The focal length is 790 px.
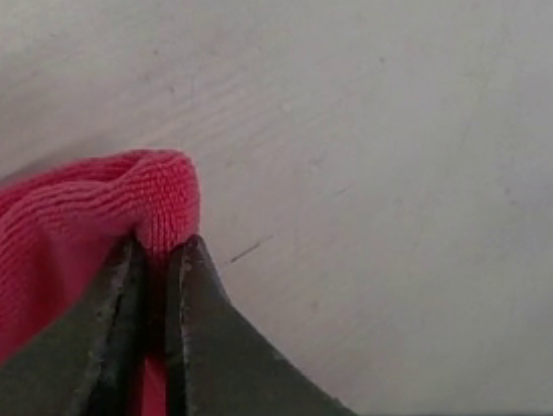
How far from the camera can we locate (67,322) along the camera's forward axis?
10.0 cm

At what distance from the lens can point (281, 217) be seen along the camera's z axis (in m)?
0.219

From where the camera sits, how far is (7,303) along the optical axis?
0.160 metres

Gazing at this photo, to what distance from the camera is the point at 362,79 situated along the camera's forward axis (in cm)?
22.3

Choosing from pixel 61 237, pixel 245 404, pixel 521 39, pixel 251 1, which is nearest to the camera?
pixel 245 404

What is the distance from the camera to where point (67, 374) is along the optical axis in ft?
0.275

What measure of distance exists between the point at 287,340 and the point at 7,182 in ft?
0.306

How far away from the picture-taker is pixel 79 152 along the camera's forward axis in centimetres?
18.5

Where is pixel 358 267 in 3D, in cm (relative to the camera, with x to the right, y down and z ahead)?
(2.3, 1.7, 23.7)

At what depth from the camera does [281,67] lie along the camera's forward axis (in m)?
0.208

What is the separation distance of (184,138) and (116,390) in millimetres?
123

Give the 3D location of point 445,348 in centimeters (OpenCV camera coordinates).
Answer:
(5.3, 4.4, 26.3)

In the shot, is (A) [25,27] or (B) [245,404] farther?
(A) [25,27]

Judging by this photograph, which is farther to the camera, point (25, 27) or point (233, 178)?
point (233, 178)

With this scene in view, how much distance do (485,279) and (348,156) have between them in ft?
0.236

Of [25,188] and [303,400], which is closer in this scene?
[303,400]

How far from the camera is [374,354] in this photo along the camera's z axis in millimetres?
248

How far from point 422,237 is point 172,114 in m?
0.093

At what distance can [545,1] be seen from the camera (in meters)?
0.254

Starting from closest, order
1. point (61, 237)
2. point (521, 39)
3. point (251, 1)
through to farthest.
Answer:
1. point (61, 237)
2. point (251, 1)
3. point (521, 39)

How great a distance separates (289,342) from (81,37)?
0.105m

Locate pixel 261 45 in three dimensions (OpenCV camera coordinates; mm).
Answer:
(-4, -43, 204)

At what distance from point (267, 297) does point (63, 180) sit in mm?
74
